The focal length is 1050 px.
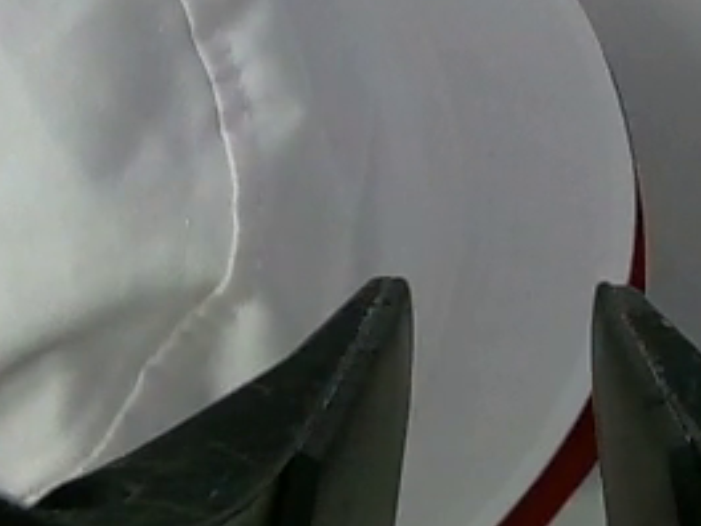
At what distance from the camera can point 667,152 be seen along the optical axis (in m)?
0.36

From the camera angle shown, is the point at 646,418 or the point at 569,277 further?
the point at 569,277

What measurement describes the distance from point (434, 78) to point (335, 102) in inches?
1.62

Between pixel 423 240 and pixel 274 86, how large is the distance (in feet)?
0.18

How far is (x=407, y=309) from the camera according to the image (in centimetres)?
15.0

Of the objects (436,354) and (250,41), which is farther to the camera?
(436,354)

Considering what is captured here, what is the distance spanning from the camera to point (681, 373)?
101 mm

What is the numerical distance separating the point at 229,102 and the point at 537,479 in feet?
0.41

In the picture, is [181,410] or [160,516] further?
[181,410]

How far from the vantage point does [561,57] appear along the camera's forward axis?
0.860 ft

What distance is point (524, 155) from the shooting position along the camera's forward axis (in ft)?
0.83

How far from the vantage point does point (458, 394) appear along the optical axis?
23.9 centimetres

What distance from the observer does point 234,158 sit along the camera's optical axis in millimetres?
193

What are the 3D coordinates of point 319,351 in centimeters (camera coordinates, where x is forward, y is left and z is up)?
(11.5, 0.3, -0.9)

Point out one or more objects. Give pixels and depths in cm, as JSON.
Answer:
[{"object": "white hat", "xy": [54, 187], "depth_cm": 19.1}]

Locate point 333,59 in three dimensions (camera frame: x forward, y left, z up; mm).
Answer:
(210, 3, 41)

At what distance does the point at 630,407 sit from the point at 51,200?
12.4cm

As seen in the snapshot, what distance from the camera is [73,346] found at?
196 millimetres
